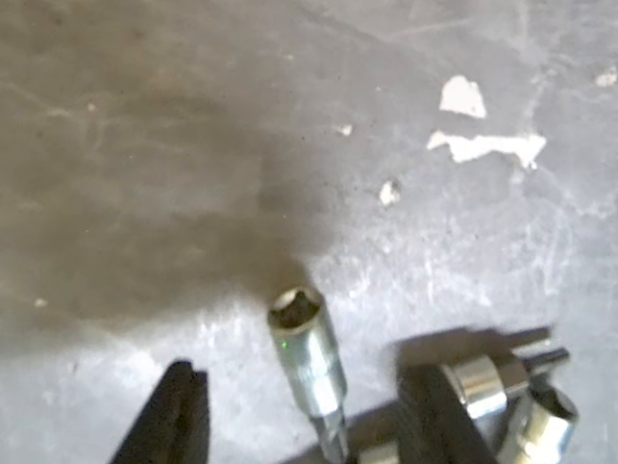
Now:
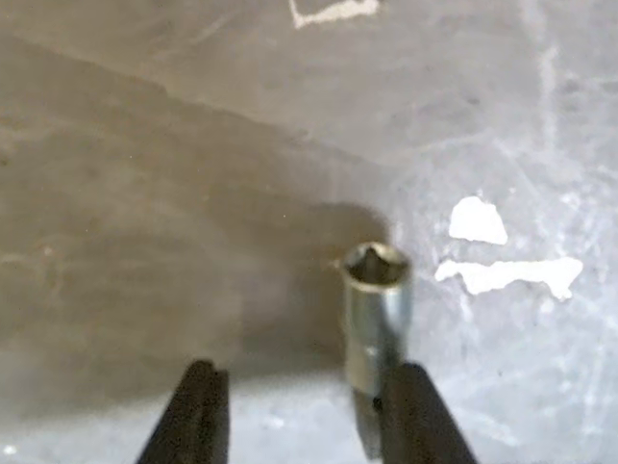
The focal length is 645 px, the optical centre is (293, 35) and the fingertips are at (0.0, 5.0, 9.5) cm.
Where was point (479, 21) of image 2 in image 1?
out of view
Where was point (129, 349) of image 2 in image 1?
[159, 206]
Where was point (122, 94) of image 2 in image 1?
out of view
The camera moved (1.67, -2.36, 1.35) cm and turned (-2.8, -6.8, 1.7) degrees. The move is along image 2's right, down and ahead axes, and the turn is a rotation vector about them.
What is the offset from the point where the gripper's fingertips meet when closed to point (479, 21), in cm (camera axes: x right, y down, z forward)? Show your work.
Same point in image 1: out of view, so can't triangulate
Depth by eye ≈ 9.6 cm
Right of the camera = (x − centre x) × depth / focal length = (479 − 293) × 9.6 / 645 = 2.8 cm
Down from the camera = (y − centre y) × depth / focal length = (21 − 35) × 9.6 / 645 = -0.2 cm
Offset = (right, down, depth) − fingertips = (2.8, -0.2, 9.6) − (0.0, 5.0, 9.5) = (2.8, -5.2, 0.1) cm
Between the fingers? no
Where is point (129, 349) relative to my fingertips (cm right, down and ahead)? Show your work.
Same point in image 1: (159, 206)
Lens distortion: small
Corrected for the turn = (159, 206) rotated by (2.8, 6.8, -1.7) degrees = (243, 173)
Shift in y = 173 − 349 = -176 px
Pixels from centre = 173 − 35 = 138 px
Depth = (focal length × move down − pixels from centre × move ahead) / shift = (645 × (-2.36) − 138 × 1.35) / (-176) = (-1522.2 − 186.3) / (-176) = -1708.5 / (-176) = 9.7 cm
Right of the camera ≈ -2.5 cm
Down from the camera ≈ 4.4 cm
Offset = (right, down, depth) − fingertips = (-2.5, 4.4, 9.7) − (0.0, 5.0, 9.5) = (-2.5, -0.6, 0.2) cm
Between the fingers? maybe
